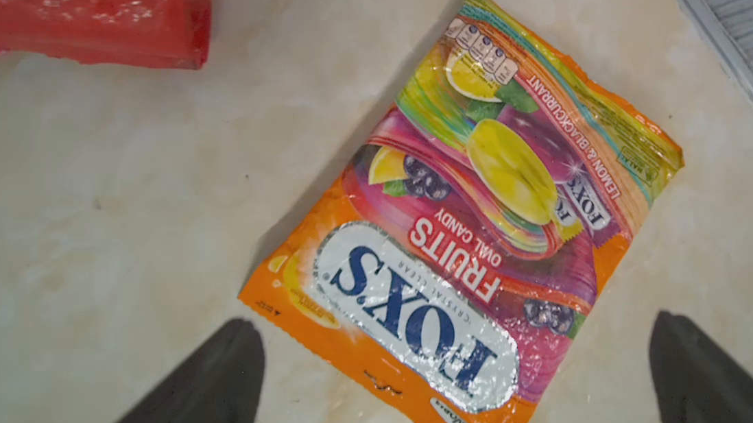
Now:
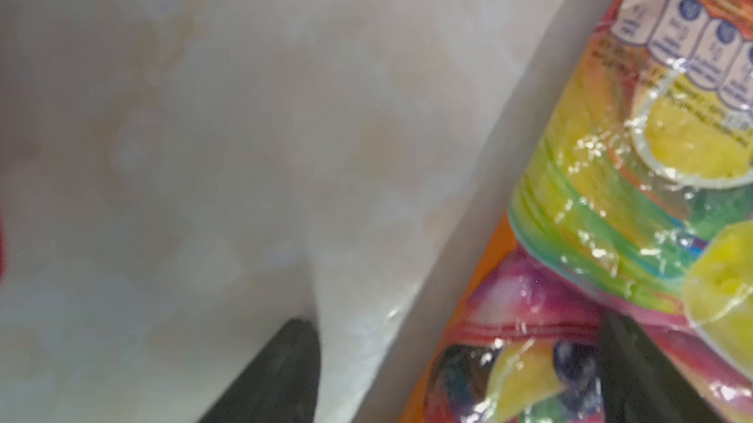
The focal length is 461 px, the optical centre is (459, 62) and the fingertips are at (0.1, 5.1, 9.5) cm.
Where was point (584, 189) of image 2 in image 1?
[425, 88]
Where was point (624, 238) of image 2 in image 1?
[440, 111]
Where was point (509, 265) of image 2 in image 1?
[391, 115]
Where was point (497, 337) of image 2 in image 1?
[381, 141]
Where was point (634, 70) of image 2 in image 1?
[450, 47]
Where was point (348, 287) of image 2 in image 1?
[320, 123]
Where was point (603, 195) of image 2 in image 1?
[432, 92]
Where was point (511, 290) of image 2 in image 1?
[389, 122]
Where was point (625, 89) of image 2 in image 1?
[445, 54]
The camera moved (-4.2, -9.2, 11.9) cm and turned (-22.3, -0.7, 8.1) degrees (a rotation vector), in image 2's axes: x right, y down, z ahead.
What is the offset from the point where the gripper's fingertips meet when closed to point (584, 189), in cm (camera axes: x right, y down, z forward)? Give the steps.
Match in image 1: (425, 88)
Lens distortion: small
Corrected for the turn = (425, 88) rotated by (22.3, 0.7, -8.1) degrees = (420, -92)
Shift in y = -92 - 189 = -281 px
Pixels from centre = -92 - 62 = -154 px
Depth = (focal length * move down - pixels from centre * move ahead) / shift = (461 * (-9.2) - (-154) * 11.9) / (-281) = (-4241.2 - (-1832.6)) / (-281) = -2408.6 / (-281) = 8.6 cm
Right of the camera ≈ 2.3 cm
Down from the camera ≈ 2.2 cm
From the fingertips = (right, down, depth) - fingertips = (2.3, 2.2, 8.6) - (0.1, 5.1, 9.5) = (2.2, -2.9, -0.9) cm
Would closing now pinch that exact spot? no
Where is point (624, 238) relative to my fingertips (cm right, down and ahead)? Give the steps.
Match in image 1: (440, 111)
Lens distortion: small
Corrected for the turn = (440, 111) rotated by (22.3, 0.7, -8.1) degrees = (439, -70)
Shift in y = -70 - 238 = -308 px
Pixels from centre = -70 - 62 = -132 px
Depth = (focal length * move down - pixels from centre * move ahead) / shift = (461 * (-9.2) - (-132) * 11.9) / (-308) = (-4241.2 - (-1570.8)) / (-308) = -2670.4 / (-308) = 8.7 cm
Right of the camera ≈ 3.1 cm
Down from the camera ≈ 3.1 cm
From the fingertips = (right, down, depth) - fingertips = (3.1, 3.1, 8.7) - (0.1, 5.1, 9.5) = (3.0, -2.0, -0.8) cm
Would closing now pinch that exact spot? no
